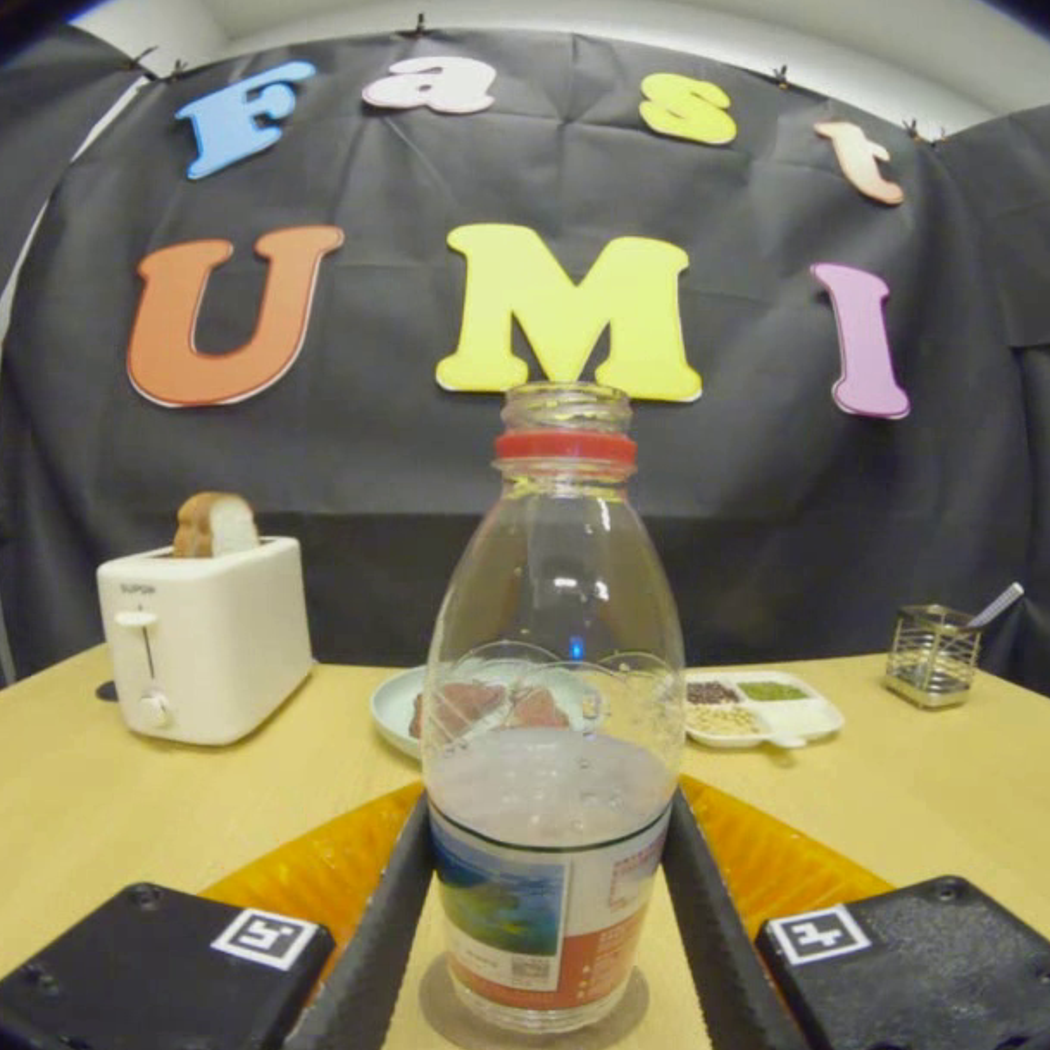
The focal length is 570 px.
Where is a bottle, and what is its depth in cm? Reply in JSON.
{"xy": [554, 695], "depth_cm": 10.3}
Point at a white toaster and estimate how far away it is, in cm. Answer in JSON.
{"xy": [202, 614], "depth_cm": 33.7}
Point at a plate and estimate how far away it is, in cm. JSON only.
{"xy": [393, 695], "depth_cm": 45.4}
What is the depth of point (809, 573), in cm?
73.6
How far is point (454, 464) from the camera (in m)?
0.633
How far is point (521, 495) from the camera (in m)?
0.113
